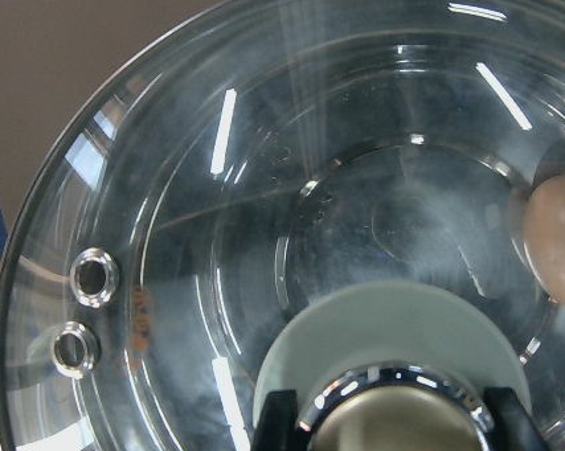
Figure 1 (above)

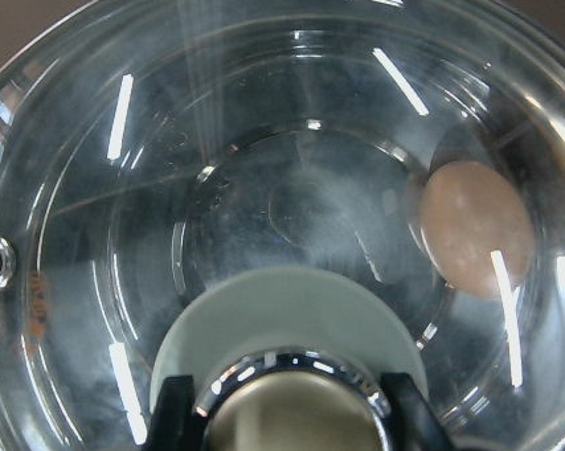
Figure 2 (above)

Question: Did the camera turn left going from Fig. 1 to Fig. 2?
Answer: no

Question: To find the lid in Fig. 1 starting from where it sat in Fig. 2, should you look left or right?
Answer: right

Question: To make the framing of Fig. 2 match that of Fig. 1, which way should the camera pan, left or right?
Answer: left

